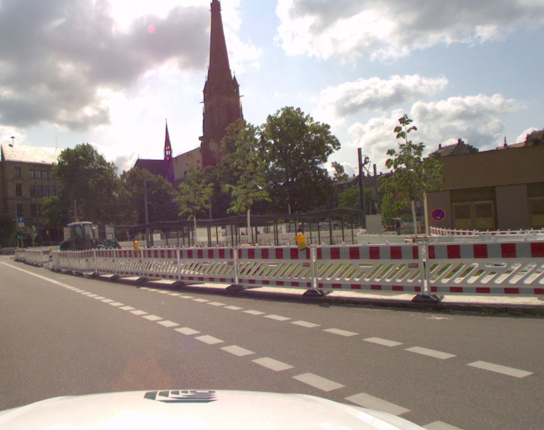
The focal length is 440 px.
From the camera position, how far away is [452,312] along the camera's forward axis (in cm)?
822

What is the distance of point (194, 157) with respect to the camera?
898 inches

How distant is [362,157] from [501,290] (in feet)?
87.0

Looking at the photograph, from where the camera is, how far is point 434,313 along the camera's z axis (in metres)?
7.99

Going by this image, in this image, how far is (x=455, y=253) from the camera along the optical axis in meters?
8.84

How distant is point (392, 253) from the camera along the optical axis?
9.25 meters

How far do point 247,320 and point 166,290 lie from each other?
513 centimetres

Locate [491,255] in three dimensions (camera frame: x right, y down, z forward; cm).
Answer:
(378, 74, 895)

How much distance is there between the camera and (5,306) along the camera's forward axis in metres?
9.00

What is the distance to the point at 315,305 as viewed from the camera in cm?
894

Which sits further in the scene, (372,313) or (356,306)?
(356,306)

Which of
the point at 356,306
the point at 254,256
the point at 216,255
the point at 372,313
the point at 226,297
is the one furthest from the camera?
the point at 216,255

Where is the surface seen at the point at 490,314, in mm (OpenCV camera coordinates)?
(3435, 1632, 8143)

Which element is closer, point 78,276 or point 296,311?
point 296,311

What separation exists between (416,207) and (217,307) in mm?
11568

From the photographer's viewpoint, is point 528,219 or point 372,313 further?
point 528,219

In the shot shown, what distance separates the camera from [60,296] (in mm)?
10760

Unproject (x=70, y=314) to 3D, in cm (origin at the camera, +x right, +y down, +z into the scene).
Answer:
(-392, 192, 785)

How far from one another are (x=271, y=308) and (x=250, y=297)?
151 centimetres

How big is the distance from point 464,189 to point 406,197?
816 centimetres

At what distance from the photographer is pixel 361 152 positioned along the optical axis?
34.7m

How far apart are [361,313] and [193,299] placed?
142 inches

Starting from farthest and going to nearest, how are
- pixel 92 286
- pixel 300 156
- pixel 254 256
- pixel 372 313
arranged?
pixel 300 156
pixel 92 286
pixel 254 256
pixel 372 313
